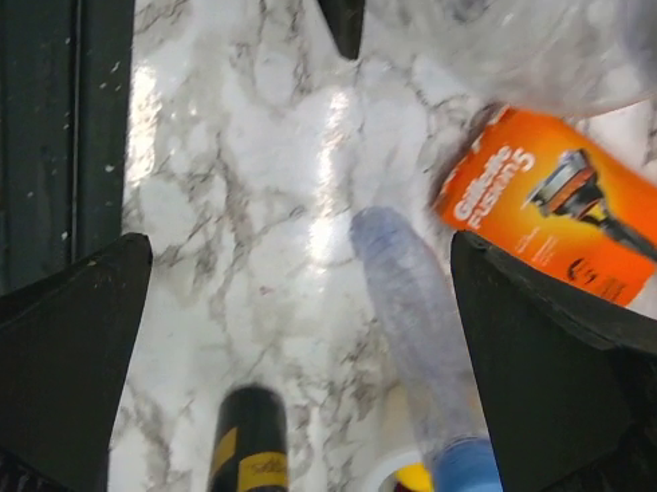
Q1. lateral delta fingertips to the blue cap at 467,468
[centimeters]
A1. right: 6.1 centimeters

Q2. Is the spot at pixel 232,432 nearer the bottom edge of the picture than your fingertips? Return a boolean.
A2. true

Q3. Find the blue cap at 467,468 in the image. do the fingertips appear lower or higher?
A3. higher

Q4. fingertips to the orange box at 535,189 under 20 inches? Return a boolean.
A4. true

